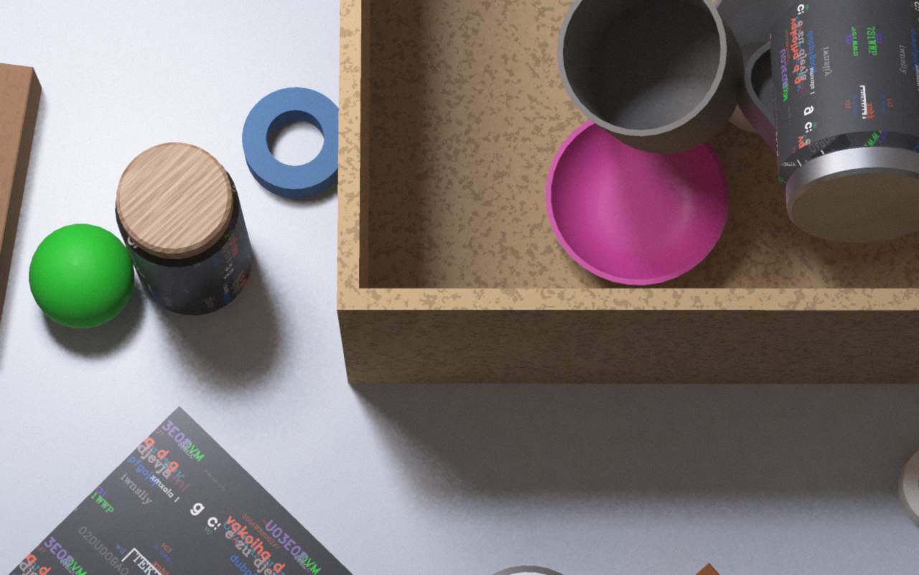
| camera range to the bowl @ (x=635, y=206) (m) | 1.6 |
| depth at the jar @ (x=184, y=228) (m) | 1.5 |
| estimated depth of point (x=370, y=205) (m) | 1.6 |
